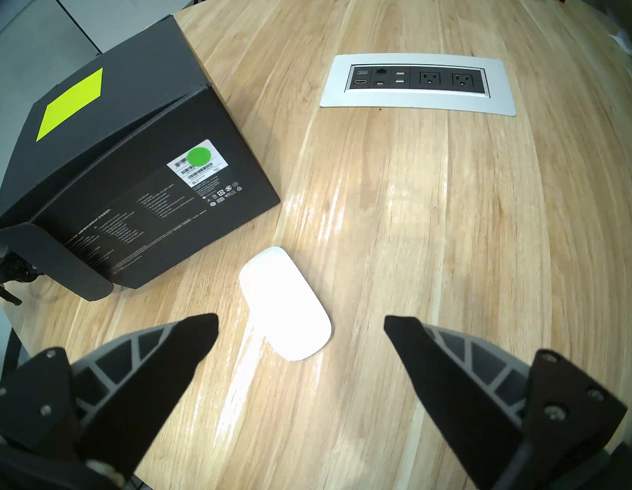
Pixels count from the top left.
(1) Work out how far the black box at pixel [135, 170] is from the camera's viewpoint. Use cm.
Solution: Approximately 17.6 cm.
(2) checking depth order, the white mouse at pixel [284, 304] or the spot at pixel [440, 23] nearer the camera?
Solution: The white mouse at pixel [284, 304] is in front.
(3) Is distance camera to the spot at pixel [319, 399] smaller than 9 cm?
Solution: No.
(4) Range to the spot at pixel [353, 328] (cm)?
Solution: 23.3 cm, roughly.
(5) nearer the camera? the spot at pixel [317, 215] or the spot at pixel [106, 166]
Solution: The spot at pixel [106, 166], I think.
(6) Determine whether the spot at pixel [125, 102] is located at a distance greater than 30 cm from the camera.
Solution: No.
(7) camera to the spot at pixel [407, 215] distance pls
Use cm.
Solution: 26.4 cm.
